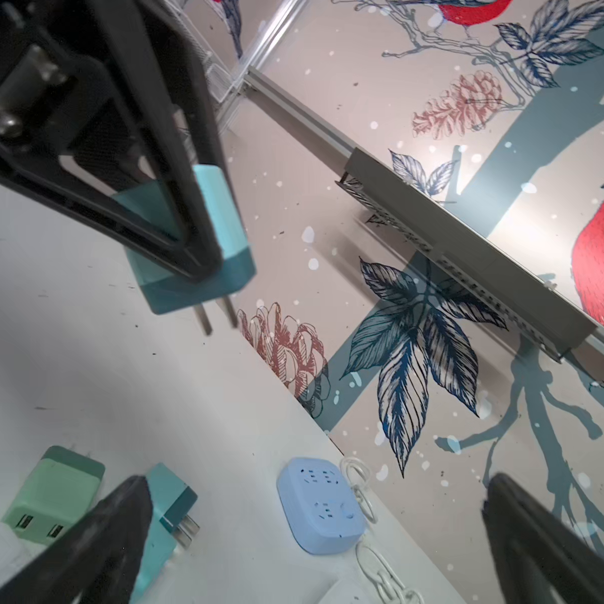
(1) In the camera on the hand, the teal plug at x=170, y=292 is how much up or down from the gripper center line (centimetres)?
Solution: Up 3.1 centimetres.
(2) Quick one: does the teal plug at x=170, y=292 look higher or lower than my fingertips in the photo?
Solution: Higher.
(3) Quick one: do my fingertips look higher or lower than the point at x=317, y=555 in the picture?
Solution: Higher.
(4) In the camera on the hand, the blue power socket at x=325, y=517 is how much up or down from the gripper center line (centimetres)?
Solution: Down 29.2 centimetres.
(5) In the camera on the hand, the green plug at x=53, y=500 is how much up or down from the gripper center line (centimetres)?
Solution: Down 12.2 centimetres.
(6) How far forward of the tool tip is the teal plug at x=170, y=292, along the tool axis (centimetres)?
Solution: Around 5.3 centimetres.
